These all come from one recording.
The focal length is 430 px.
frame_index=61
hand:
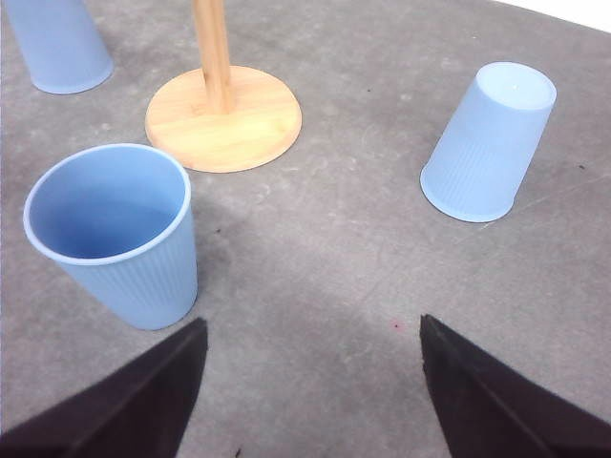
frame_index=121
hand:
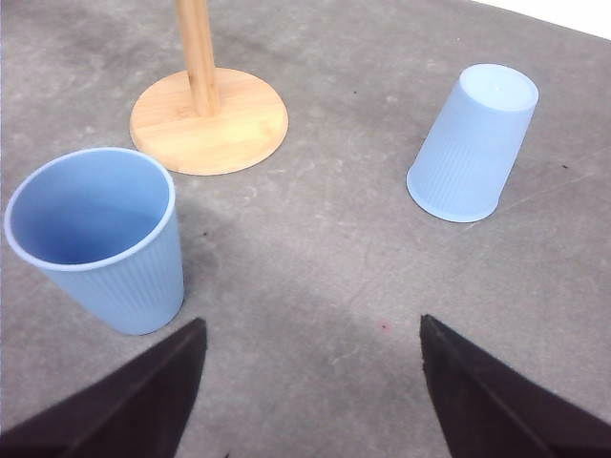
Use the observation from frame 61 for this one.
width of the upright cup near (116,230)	11 cm
